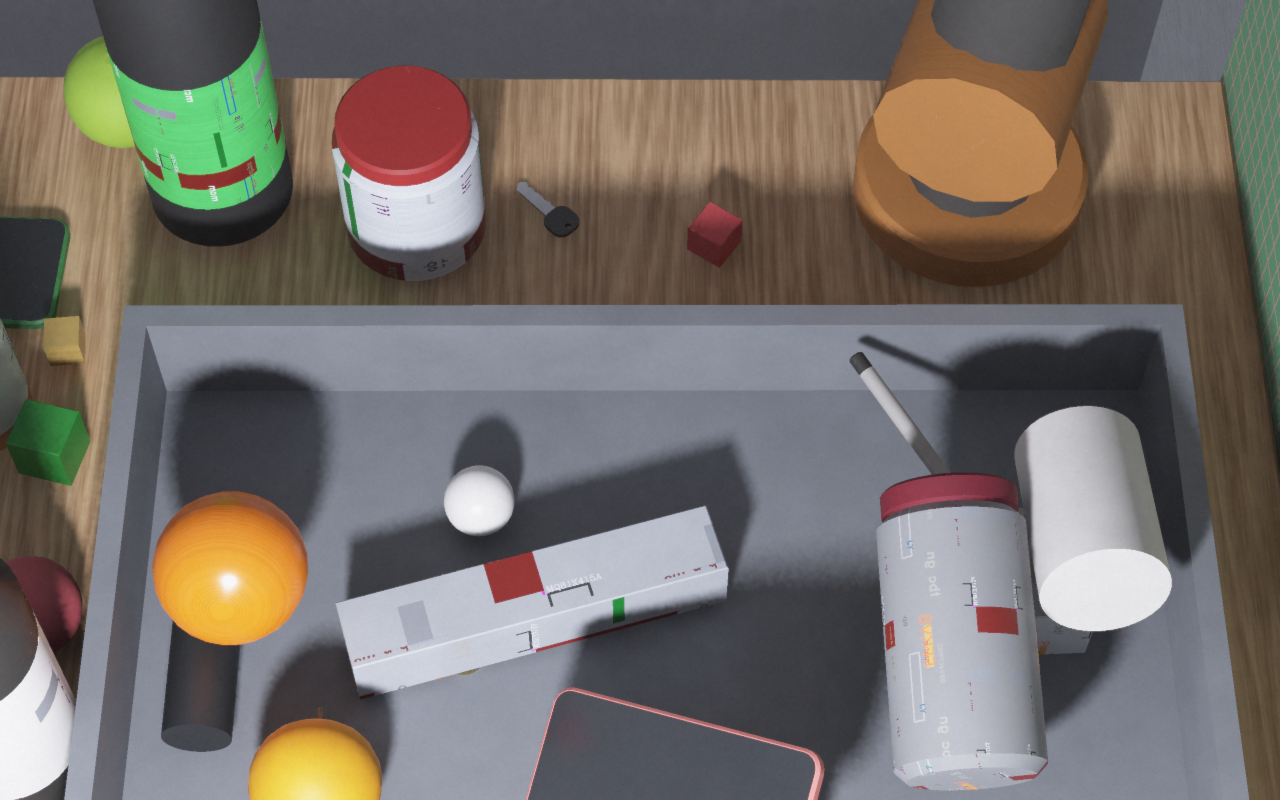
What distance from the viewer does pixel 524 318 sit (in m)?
1.403

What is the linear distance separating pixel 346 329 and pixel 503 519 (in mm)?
140

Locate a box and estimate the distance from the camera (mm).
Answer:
[533,601], 1343 mm

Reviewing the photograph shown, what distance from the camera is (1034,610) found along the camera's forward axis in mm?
1337

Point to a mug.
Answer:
[1091, 519]

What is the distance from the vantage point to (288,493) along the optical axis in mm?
1428

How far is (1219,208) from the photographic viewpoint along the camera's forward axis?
153.3 centimetres

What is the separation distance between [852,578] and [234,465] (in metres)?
0.362

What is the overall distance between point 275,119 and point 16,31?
47.0cm

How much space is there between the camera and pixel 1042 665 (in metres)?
1.374

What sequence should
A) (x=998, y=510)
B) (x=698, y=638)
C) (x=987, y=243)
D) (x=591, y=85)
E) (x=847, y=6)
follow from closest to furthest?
(x=998, y=510) → (x=698, y=638) → (x=987, y=243) → (x=591, y=85) → (x=847, y=6)

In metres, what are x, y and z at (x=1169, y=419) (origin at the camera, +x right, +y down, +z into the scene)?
(0.294, 0.011, 1.380)

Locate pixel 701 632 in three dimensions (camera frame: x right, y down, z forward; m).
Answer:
(0.034, 0.130, 1.384)

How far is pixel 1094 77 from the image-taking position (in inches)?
74.60

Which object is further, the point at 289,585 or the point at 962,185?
the point at 962,185

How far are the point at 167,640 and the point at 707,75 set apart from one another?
2.338ft

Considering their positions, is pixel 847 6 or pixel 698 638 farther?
pixel 847 6

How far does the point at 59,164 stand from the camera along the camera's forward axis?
154.9 centimetres

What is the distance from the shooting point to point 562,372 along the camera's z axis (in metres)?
1.445
